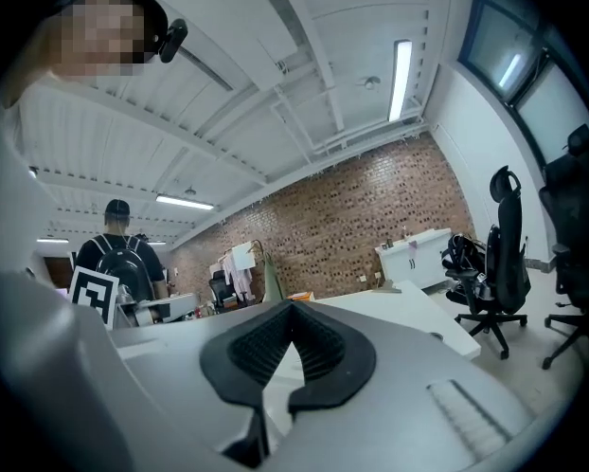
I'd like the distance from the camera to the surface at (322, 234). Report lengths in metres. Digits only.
2.45
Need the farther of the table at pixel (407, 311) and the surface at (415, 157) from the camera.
surface at (415, 157)
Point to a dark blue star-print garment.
no dark blue star-print garment in view
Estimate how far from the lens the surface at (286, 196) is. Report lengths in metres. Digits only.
2.76
